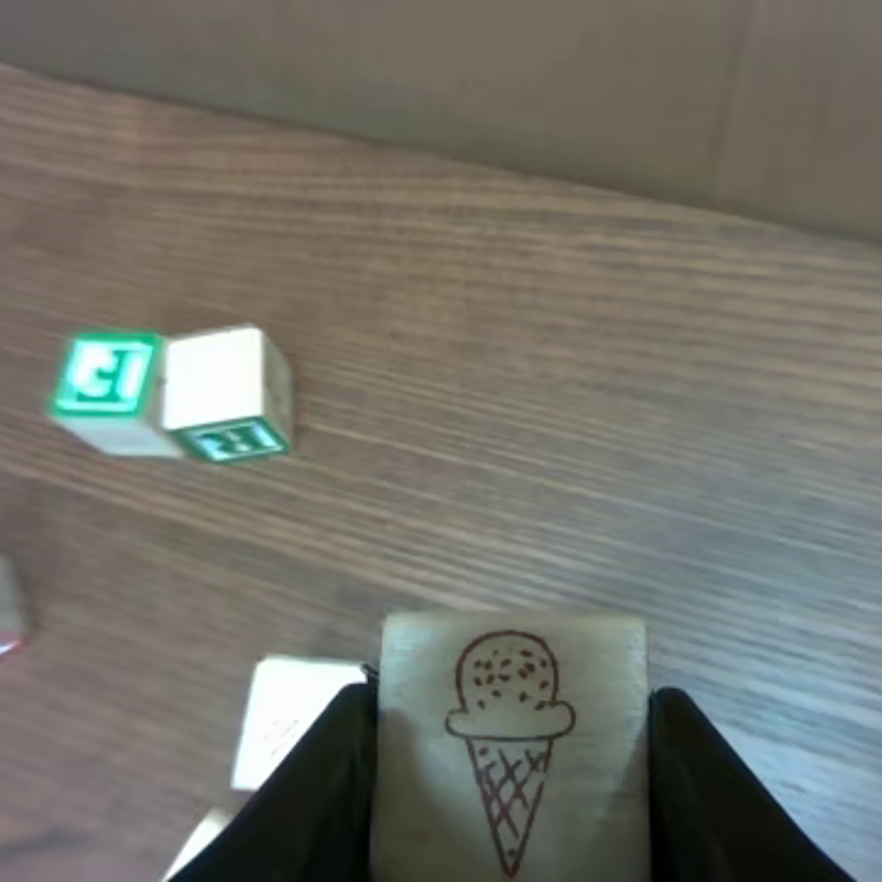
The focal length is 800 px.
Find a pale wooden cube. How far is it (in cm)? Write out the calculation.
Location: (231, 378)
Edge pixels: (227, 329), (227, 461)
Span in the image = 461 - 329 = 132 px
Physical span ≈ 4.3 cm
Distance = focal length * physical span / span in the image = 800 * 4.3 / 132 = 26.1 cm
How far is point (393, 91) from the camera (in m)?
0.306
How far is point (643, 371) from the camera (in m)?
0.266
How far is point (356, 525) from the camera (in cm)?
25.2
